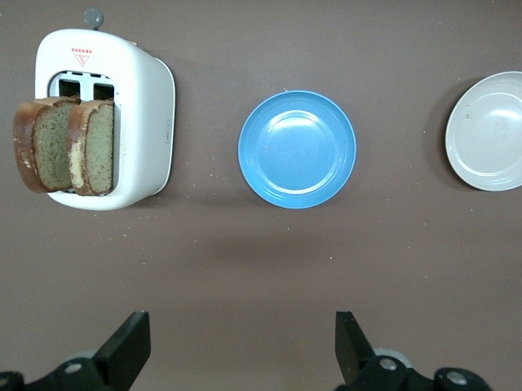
Question: What 3D move, in the hand's own frame, puts the fingertips on the blue plate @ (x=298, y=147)?
Answer: Right 6.9 cm; up 11.8 cm; forward 39.5 cm

Question: Work out how much the end effector should move sideways and vertically to point at the brown crusted bread slice @ (x=41, y=118).
Answer: Left 22.2 cm; up 13.1 cm

Question: How far forward must the end effector still travel before its fingertips draw even with the brown crusted bread slice @ (x=41, y=118)?
Answer: 17.3 cm

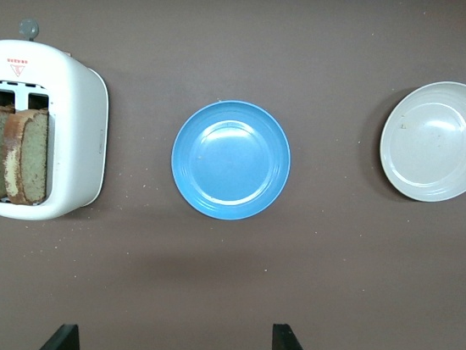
Question: What 3D move, in the hand's own frame, puts the fingertips on the blue plate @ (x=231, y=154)?
Answer: Right 6.7 cm; up 11.6 cm; forward 41.1 cm

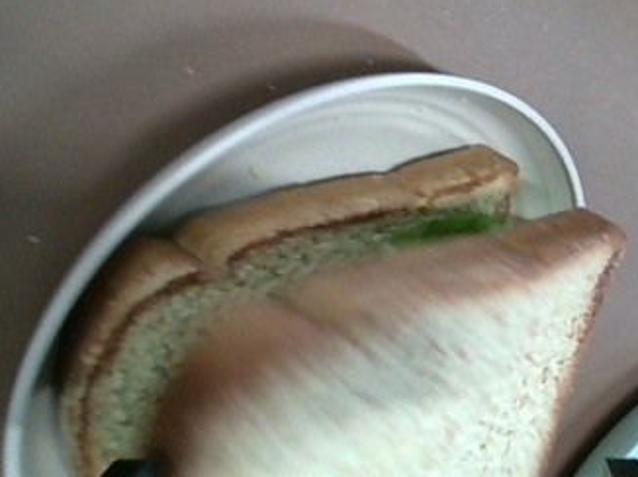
Question: What 3D move, in the hand's own frame, puts the fingertips on the slice @ (x=359, y=419)?
Answer: Left 0.5 cm; up 1.1 cm; forward 0.4 cm

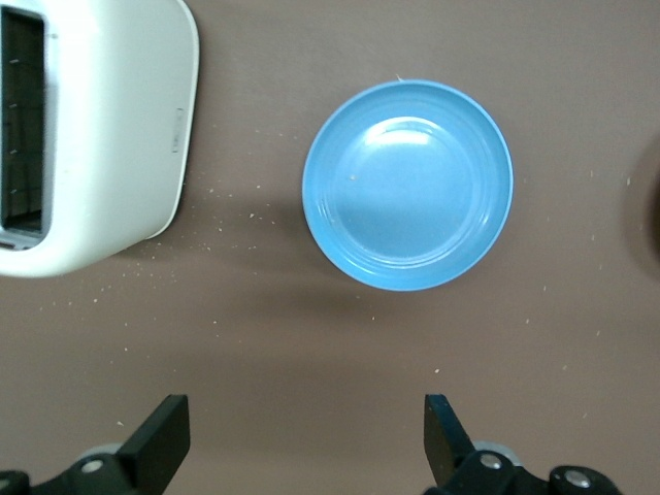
Question: What 3D move, in the hand's own frame, puts the fingertips on the toaster?
Answer: Left 12.5 cm; up 16.0 cm; forward 7.8 cm

